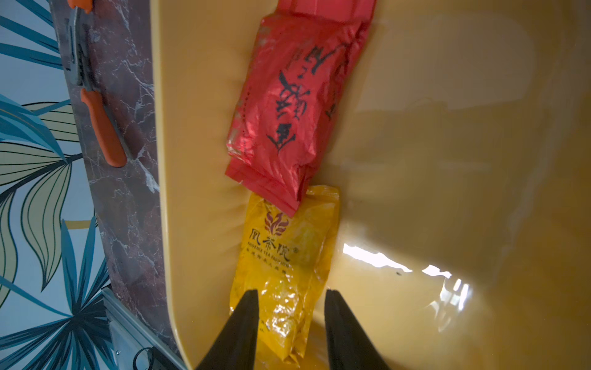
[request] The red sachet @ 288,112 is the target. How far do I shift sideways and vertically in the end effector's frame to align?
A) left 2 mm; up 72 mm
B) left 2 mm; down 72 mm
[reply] A
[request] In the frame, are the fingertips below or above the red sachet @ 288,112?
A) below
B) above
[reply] A
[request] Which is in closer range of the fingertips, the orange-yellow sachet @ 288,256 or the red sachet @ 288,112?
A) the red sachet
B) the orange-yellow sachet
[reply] B
